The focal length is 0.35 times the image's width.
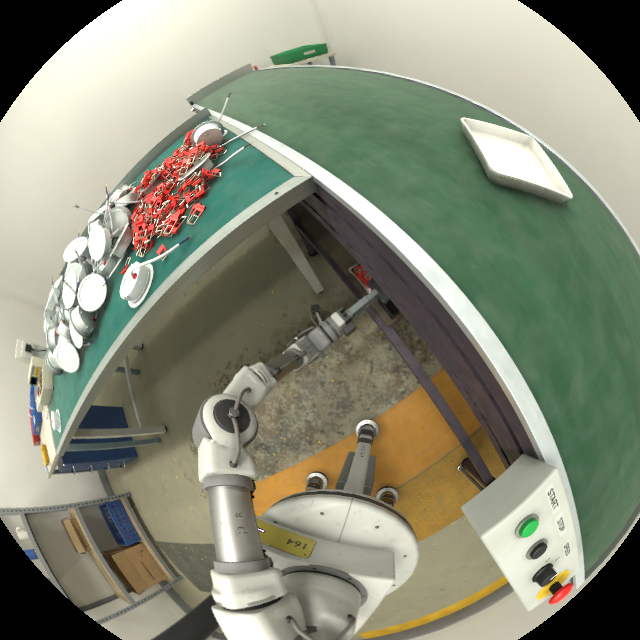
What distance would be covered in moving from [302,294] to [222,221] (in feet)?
2.559

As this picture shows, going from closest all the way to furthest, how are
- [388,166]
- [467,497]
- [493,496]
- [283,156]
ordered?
[493,496], [388,166], [283,156], [467,497]

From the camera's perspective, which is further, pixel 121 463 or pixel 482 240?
pixel 121 463

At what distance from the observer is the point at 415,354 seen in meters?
0.886

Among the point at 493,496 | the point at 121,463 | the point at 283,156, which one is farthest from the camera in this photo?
the point at 121,463

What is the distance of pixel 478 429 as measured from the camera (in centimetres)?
72.0

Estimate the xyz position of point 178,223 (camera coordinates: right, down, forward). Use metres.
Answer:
(-0.262, -0.179, 0.336)

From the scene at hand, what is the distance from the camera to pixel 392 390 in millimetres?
870

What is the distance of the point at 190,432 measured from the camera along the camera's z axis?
40.70 inches

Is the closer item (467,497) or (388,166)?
(388,166)

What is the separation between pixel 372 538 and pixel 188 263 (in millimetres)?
540

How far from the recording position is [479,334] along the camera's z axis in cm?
18.1

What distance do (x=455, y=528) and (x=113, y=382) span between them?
2.561m

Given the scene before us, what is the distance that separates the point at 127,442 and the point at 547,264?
171.1cm

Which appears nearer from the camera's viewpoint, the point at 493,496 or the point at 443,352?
the point at 493,496

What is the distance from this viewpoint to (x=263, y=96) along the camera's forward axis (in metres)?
0.515

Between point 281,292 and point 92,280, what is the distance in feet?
2.809

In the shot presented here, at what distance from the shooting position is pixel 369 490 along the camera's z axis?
16.30 inches

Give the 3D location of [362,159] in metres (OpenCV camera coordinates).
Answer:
(0.066, -0.250, 0.287)

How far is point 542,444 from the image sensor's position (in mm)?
128

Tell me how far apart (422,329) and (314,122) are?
0.471 metres

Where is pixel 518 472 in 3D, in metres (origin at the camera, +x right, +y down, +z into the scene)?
(0.222, 0.170, 0.141)

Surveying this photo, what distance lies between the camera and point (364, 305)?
0.607 meters
